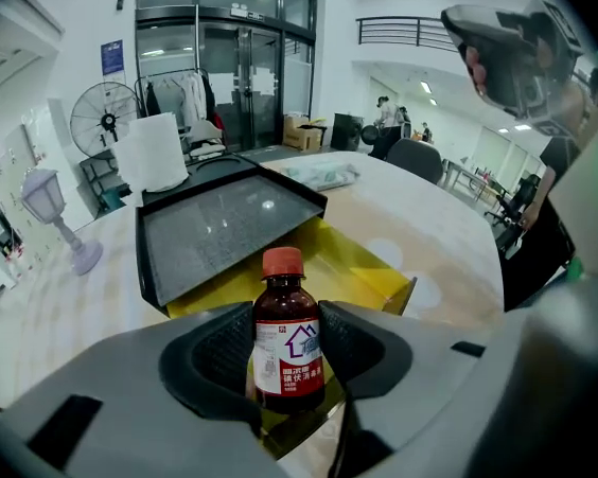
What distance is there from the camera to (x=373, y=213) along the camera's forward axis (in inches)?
13.52

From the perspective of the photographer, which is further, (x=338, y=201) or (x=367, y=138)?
(x=367, y=138)

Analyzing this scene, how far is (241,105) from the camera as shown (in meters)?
2.42

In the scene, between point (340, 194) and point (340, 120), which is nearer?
point (340, 194)

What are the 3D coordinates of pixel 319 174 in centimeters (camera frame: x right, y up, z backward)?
(5.3, 15.9, -37.7)

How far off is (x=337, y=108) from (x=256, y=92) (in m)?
2.46

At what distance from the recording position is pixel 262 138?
10.412 ft

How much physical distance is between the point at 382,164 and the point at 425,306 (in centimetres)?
60.6

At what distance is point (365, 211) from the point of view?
13.64 inches

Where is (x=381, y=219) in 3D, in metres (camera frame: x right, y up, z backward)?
(0.178, 0.039, -0.329)

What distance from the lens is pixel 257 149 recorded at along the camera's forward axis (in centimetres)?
318.4

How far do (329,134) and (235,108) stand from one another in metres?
2.52

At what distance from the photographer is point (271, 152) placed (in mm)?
3119

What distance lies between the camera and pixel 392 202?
387 millimetres

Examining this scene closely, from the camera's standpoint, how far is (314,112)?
344.7 cm

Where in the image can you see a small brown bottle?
(286, 351)

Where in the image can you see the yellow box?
(361, 265)

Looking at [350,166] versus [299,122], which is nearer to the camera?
[350,166]

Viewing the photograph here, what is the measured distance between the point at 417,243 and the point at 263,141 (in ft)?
12.67
